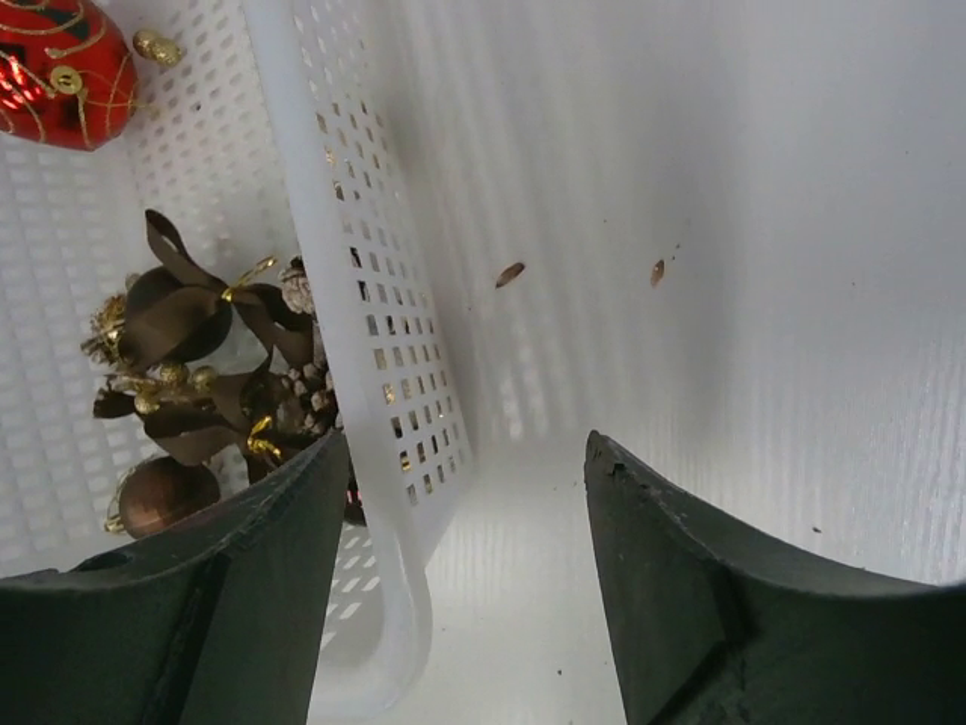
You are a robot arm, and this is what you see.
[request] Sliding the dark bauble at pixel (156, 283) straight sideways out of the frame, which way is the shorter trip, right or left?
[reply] left
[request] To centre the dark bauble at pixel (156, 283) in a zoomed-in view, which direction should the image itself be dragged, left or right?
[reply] right
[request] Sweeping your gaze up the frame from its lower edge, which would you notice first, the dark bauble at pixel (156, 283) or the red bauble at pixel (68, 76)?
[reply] the dark bauble
